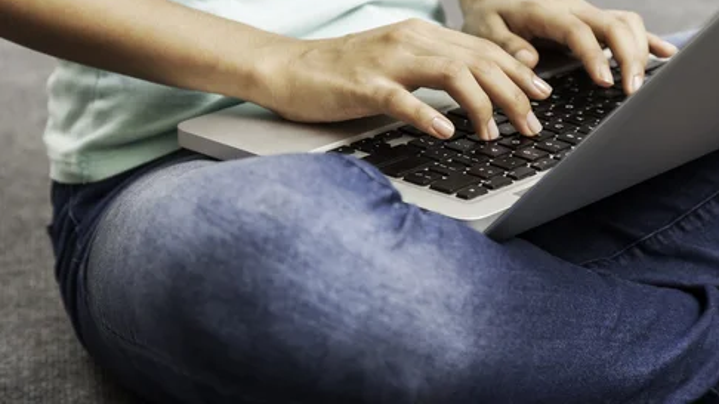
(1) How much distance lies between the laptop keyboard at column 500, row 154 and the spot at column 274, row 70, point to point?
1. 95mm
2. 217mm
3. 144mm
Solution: 3. 144mm
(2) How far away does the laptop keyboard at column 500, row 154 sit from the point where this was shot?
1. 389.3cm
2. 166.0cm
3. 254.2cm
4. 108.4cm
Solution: 4. 108.4cm
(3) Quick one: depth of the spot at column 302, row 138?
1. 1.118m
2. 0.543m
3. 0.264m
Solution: 1. 1.118m
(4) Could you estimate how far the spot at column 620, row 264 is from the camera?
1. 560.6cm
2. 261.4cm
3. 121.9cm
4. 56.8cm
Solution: 3. 121.9cm
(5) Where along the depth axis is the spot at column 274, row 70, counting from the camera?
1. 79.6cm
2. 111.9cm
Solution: 2. 111.9cm
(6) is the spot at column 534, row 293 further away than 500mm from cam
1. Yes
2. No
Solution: 1. Yes
